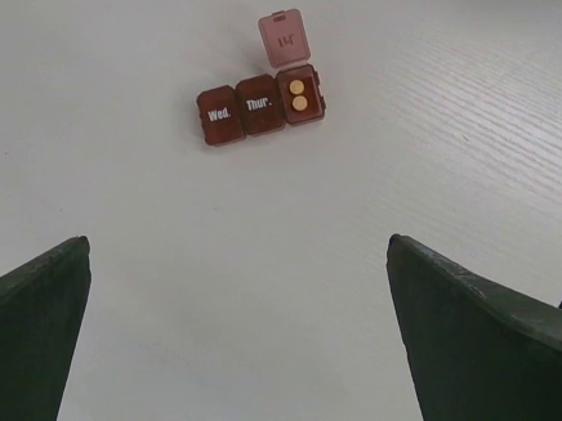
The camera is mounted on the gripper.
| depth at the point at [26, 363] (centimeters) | 11 |
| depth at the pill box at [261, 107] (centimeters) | 34 |
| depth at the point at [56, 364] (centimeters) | 12 |
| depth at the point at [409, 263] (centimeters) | 13 |
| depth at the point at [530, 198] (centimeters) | 34 |
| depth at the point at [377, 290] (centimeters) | 35 |
